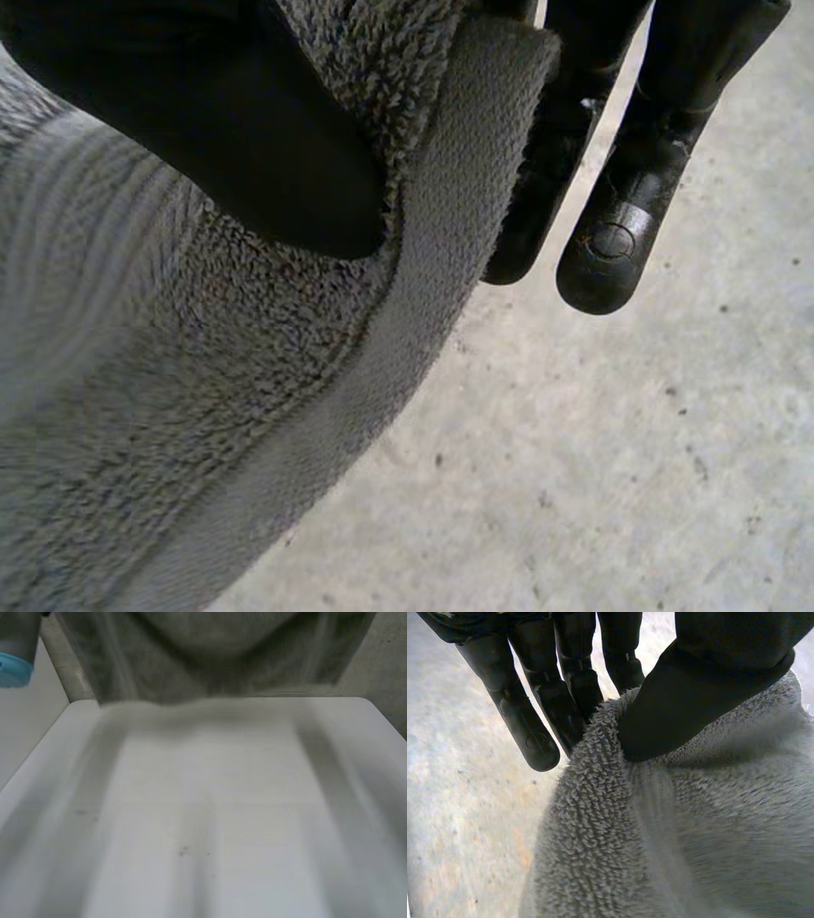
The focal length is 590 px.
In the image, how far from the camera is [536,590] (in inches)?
20.55

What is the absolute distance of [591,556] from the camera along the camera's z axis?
0.537 metres

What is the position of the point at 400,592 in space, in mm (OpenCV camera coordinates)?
(-6, 246, 507)

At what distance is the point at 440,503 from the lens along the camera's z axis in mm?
536

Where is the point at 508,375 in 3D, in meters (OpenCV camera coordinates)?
(0.102, 0.069, 0.586)

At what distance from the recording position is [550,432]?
57.2 centimetres

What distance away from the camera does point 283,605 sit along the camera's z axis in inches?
19.22

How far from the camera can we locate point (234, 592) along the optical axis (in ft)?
1.600

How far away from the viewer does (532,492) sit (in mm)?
550

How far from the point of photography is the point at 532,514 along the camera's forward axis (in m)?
0.544

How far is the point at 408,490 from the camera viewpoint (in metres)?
0.535

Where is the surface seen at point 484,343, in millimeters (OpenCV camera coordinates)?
(78, 38, 594)

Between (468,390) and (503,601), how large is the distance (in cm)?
18.9
